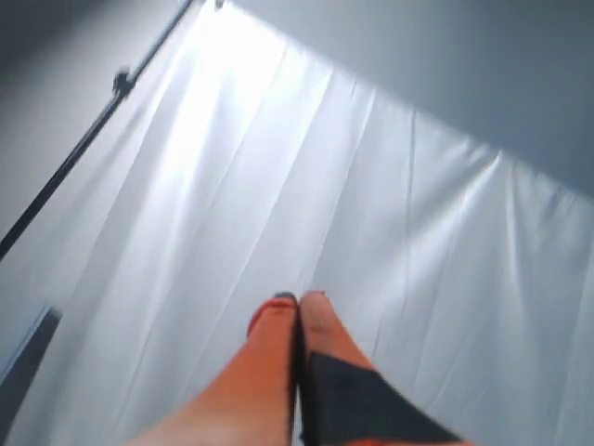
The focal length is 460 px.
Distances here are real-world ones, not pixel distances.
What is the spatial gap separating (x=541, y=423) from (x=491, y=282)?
26.3cm

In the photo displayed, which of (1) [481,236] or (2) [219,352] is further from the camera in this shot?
(1) [481,236]

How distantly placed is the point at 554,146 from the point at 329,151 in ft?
1.64

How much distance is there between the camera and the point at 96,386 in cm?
77.7

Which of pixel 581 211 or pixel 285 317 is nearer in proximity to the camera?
pixel 285 317

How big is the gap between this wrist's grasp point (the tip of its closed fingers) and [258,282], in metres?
0.74

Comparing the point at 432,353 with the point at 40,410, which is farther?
the point at 432,353

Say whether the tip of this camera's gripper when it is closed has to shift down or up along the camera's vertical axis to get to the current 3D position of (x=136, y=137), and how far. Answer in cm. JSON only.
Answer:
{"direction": "up", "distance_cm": 15.8}

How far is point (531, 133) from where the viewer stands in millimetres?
1002

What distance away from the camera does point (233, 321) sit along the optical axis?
32.64 inches

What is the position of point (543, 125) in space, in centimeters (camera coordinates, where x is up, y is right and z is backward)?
(16.7, 54.3, -101.0)

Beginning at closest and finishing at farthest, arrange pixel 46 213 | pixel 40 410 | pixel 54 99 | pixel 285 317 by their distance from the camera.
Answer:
pixel 285 317 < pixel 40 410 < pixel 46 213 < pixel 54 99

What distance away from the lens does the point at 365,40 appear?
100.7 cm

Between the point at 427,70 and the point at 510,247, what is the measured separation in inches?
16.35

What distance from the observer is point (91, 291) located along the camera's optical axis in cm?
81.4

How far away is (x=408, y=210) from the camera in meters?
0.92

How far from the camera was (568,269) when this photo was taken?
0.92 m

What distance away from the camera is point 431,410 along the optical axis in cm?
83.0

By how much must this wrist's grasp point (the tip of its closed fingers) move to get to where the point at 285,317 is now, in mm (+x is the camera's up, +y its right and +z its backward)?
(7, -4, 21)

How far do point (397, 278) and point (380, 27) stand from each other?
1.806ft

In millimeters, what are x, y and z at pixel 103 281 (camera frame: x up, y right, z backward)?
(-140, -342, -819)

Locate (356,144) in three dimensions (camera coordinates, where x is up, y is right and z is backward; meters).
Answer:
(0.118, 0.125, -0.931)

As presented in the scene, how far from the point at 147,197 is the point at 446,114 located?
0.64 metres

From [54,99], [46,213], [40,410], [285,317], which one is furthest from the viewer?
[54,99]

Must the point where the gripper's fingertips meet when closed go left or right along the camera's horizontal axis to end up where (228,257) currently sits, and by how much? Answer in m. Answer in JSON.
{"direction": "left", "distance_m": 0.126}

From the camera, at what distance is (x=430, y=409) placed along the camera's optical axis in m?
0.83

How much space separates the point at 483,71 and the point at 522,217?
338 millimetres
